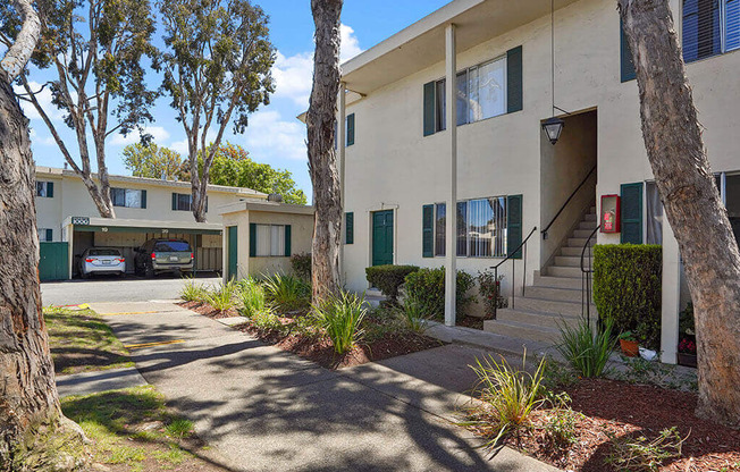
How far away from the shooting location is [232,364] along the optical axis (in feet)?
19.5

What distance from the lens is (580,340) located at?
193 inches

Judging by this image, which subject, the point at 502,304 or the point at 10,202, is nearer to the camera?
the point at 10,202

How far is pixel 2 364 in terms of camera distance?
8.71ft

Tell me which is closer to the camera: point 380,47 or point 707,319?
point 707,319

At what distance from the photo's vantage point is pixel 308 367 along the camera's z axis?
5840mm

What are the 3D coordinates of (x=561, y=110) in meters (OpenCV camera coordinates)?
(3.63, -2.38, 8.25)

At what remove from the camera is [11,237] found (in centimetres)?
273

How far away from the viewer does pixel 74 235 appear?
2255 centimetres

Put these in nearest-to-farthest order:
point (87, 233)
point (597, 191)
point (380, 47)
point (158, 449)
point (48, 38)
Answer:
point (158, 449)
point (597, 191)
point (380, 47)
point (48, 38)
point (87, 233)

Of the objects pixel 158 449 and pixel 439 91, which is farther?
pixel 439 91

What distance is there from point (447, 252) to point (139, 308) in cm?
798

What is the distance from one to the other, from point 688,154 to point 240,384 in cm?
506

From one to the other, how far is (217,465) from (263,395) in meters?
1.48

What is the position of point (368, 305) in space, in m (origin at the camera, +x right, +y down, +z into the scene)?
(-0.04, 1.51, 9.41)

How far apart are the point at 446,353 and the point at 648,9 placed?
15.7 feet

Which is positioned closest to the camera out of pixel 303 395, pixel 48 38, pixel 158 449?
pixel 158 449

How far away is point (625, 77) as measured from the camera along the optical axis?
7289mm

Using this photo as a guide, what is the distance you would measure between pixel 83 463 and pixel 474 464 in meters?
2.76

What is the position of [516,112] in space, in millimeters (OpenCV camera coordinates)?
(3032, -2540, 8977)

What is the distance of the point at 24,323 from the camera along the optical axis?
276cm

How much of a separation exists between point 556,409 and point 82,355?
6.16 metres

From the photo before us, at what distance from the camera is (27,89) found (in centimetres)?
1936
